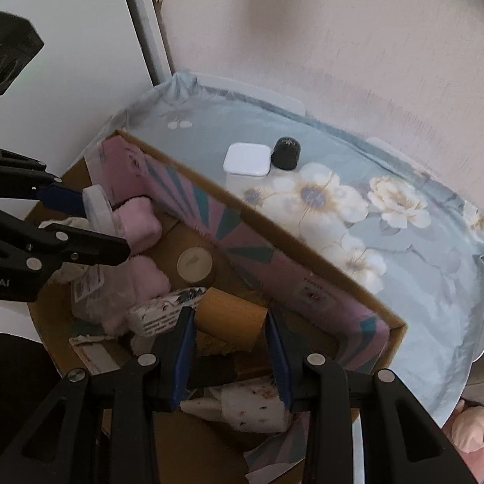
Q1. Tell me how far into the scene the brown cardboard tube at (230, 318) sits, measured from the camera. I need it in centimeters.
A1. About 10.7 centimeters

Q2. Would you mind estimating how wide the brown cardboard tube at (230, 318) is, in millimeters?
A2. About 22 millimeters

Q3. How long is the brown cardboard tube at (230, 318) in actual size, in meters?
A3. About 0.032 meters

